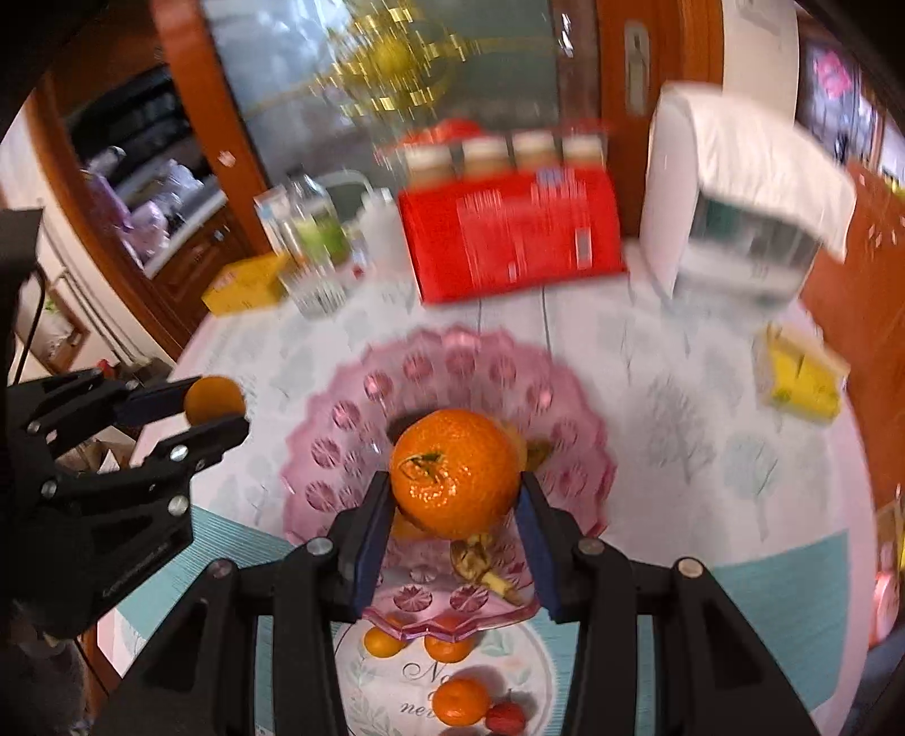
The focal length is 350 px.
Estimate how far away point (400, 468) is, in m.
0.105
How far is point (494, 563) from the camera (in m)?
0.235
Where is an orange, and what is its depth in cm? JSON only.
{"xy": [453, 463], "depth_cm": 10.0}
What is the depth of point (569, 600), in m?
0.061
